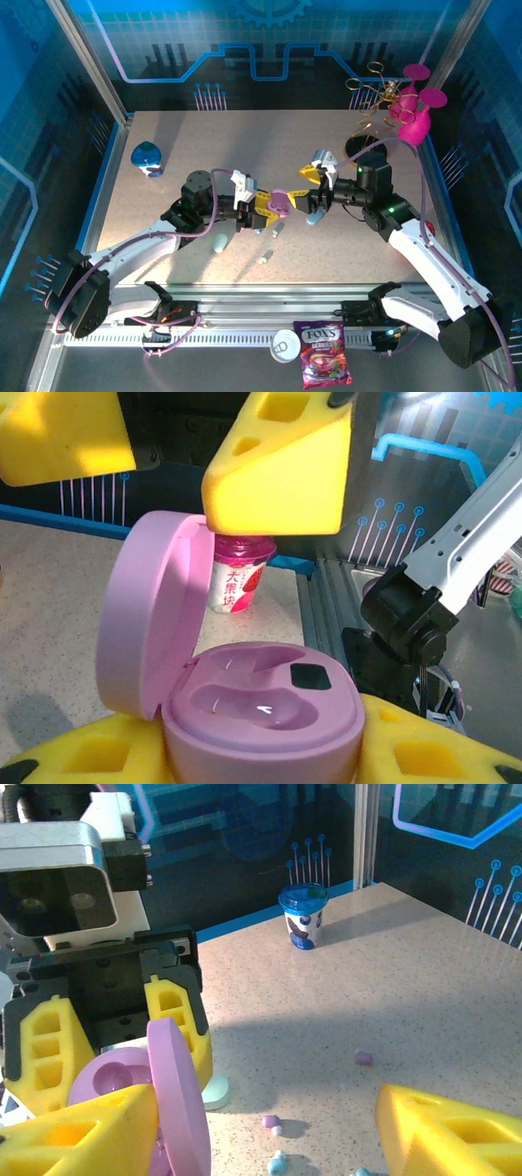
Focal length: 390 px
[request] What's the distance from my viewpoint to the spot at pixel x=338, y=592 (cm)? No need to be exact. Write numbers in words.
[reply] Sixty-five centimetres
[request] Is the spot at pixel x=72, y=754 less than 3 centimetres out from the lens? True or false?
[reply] False
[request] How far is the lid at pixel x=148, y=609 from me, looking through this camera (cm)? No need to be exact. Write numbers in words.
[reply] Six centimetres
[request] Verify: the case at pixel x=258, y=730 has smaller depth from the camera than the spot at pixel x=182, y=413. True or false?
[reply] True
